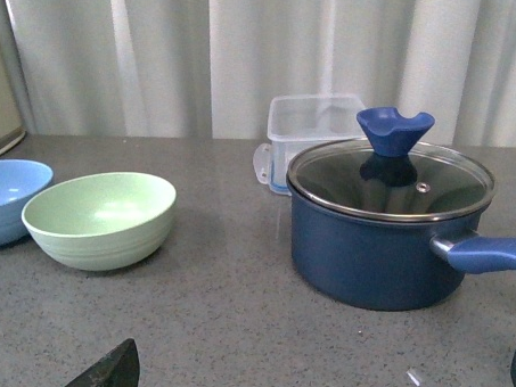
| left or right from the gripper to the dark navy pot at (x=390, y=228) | Right |
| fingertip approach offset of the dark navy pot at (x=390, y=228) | 211 millimetres |
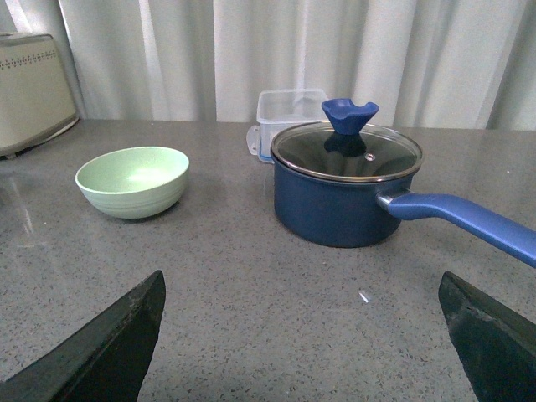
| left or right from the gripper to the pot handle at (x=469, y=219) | Right |
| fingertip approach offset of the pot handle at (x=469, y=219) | 139 millimetres |
